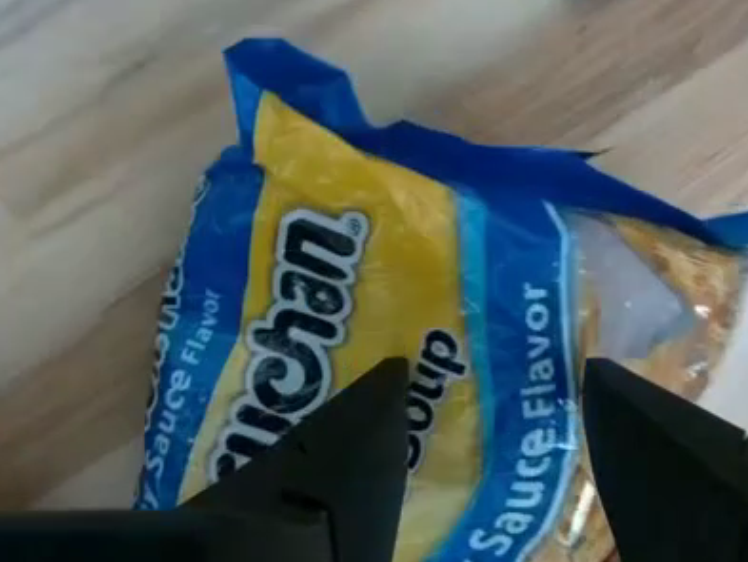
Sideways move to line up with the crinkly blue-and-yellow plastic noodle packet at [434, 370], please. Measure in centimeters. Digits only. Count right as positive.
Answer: -1.1
